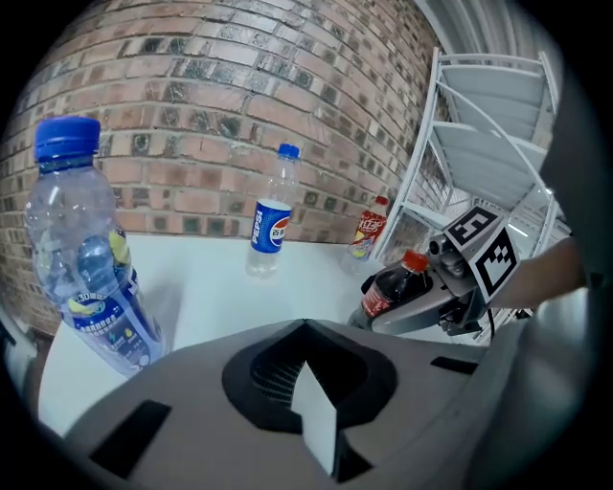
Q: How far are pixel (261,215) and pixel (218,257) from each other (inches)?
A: 6.3 inches
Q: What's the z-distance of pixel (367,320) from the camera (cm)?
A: 16.6 centimetres
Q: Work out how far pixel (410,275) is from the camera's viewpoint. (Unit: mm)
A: 147 millimetres
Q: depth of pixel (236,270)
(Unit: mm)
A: 273 millimetres
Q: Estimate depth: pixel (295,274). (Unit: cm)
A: 32.5 centimetres
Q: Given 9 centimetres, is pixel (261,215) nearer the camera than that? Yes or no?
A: no
